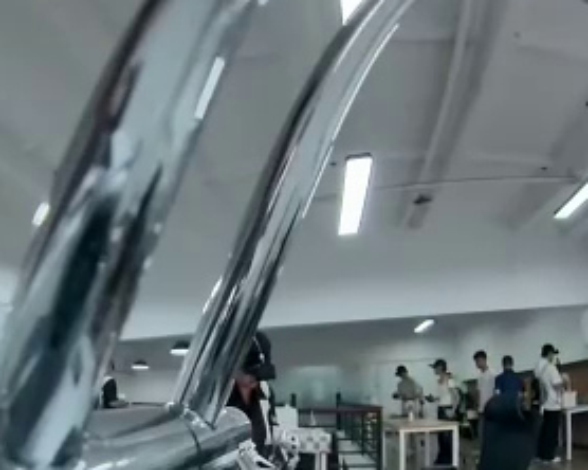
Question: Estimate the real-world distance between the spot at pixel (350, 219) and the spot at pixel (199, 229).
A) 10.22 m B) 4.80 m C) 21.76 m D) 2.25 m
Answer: D)

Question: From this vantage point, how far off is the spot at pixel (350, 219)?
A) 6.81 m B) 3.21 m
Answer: B)

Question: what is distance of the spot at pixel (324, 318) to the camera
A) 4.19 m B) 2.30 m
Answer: A)

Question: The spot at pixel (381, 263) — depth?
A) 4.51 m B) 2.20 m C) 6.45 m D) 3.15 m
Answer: A)

